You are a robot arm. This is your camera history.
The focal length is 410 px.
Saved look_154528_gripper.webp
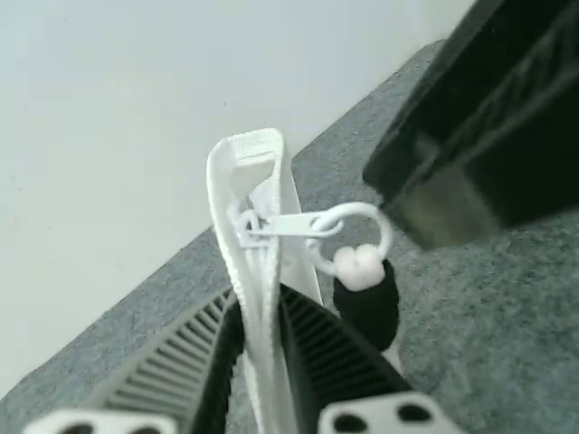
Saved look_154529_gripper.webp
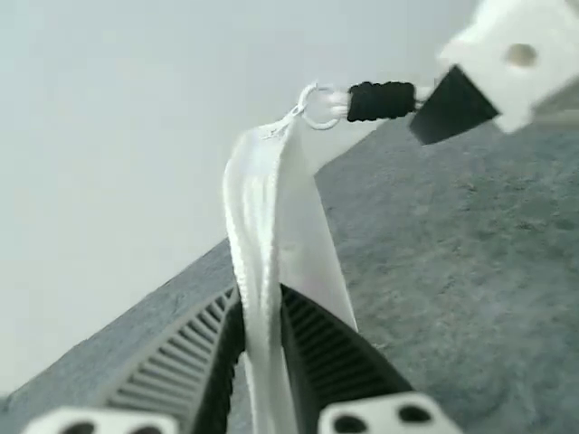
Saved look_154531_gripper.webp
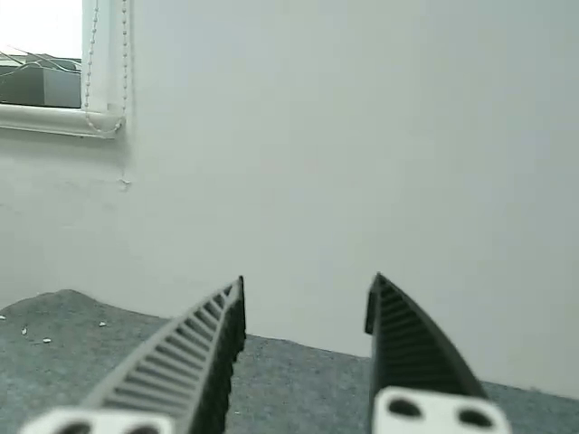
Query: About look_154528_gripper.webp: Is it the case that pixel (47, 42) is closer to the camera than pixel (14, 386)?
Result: Yep
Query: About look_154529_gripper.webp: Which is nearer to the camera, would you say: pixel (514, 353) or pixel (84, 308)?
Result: Pixel (514, 353)
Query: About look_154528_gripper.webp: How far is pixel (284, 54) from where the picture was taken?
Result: 584 millimetres
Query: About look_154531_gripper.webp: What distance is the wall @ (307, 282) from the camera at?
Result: 538 millimetres
